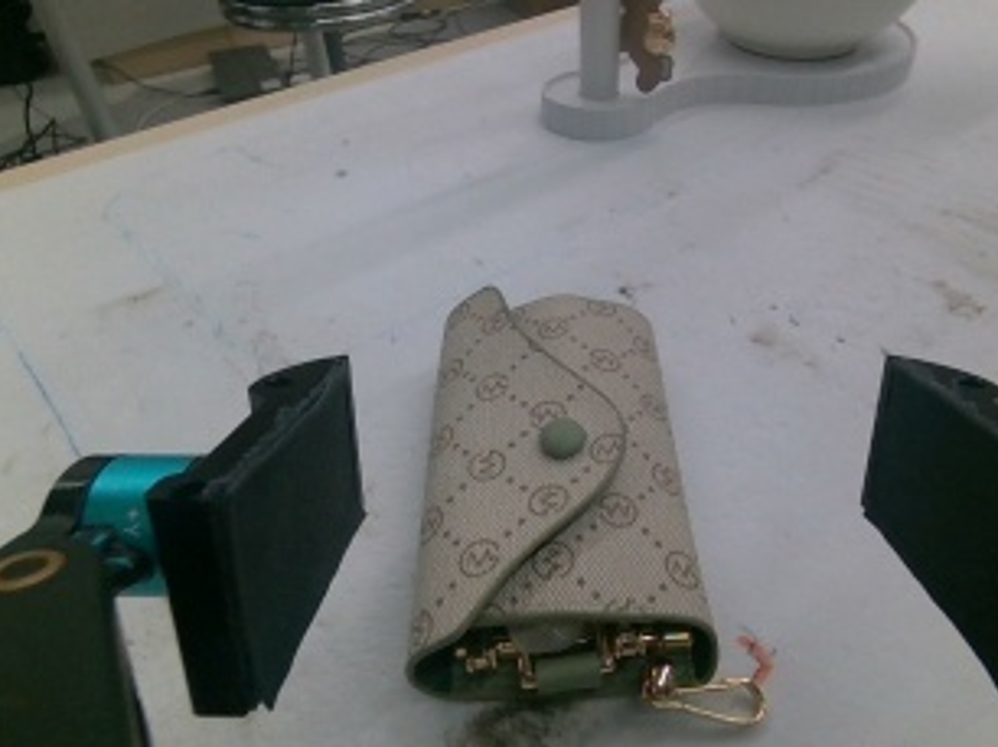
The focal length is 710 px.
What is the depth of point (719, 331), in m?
0.24
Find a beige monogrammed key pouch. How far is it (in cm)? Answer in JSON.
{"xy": [562, 611], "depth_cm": 13.6}
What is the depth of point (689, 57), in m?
0.39
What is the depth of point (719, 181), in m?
0.32
